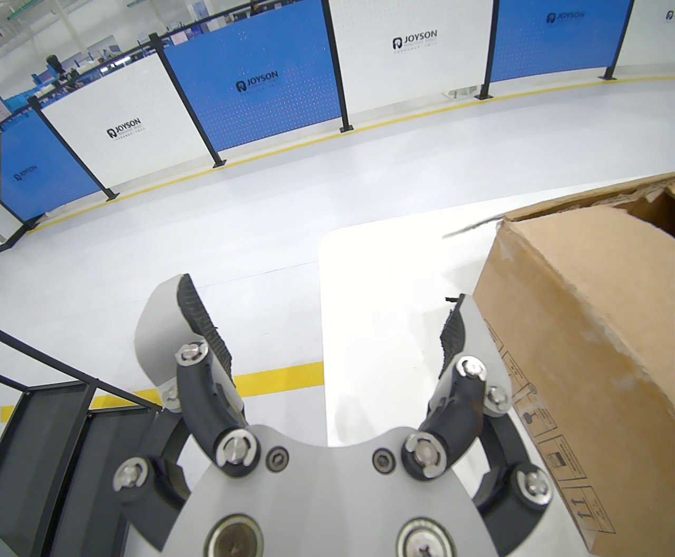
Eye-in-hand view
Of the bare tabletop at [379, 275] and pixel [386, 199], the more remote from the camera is pixel [386, 199].
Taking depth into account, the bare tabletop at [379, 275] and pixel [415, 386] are 0.17 m apart.
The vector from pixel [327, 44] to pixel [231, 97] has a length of 0.99 m.
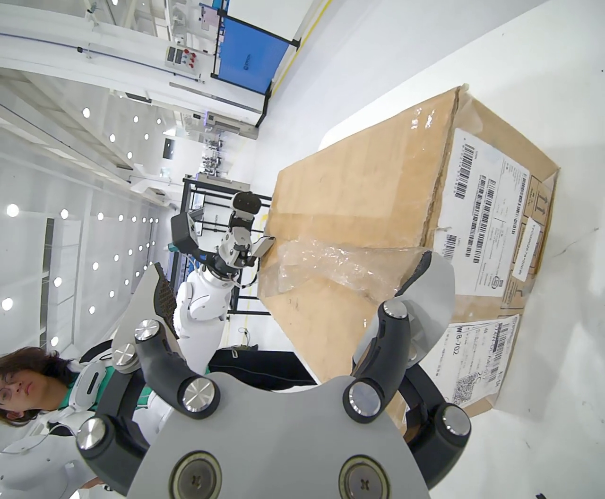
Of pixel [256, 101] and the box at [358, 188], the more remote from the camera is pixel [256, 101].
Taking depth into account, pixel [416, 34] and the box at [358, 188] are 1.60 m apart.
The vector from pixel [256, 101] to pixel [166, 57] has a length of 1.57 m.
